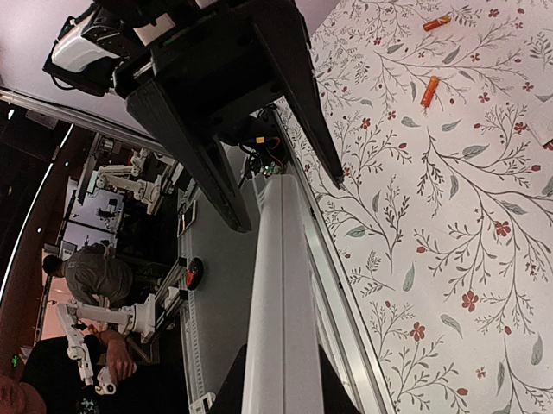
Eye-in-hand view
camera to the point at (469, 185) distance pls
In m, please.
Maybe 0.256 m.
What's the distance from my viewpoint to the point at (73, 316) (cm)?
It's about 67.8 cm away.
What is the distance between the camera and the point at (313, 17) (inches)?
Close to 23.8 in.
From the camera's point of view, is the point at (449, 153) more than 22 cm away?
yes
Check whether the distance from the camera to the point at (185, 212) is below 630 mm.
no
